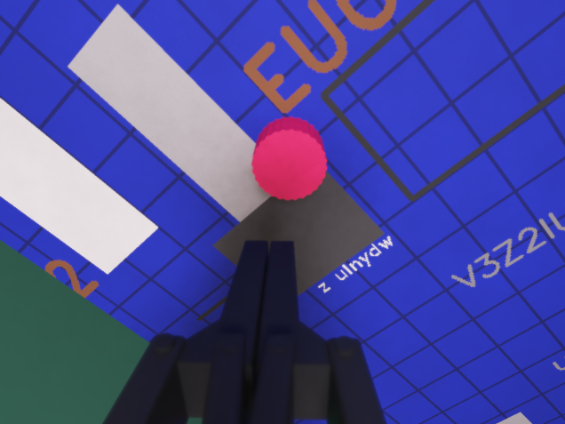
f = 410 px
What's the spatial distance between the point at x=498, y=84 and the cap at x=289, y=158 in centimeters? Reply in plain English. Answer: It's about 11.1 centimetres.
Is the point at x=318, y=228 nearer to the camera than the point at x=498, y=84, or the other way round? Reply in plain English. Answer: The point at x=498, y=84, I think.
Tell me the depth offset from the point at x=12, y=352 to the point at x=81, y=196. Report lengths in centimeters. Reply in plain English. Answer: Roughly -24.0 centimetres.
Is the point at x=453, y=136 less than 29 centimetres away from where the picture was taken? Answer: Yes
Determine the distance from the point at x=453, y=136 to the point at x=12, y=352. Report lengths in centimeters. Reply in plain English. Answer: Looks like 51.7 centimetres.
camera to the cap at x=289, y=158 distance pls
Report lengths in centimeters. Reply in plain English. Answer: About 19.5 centimetres from the camera.
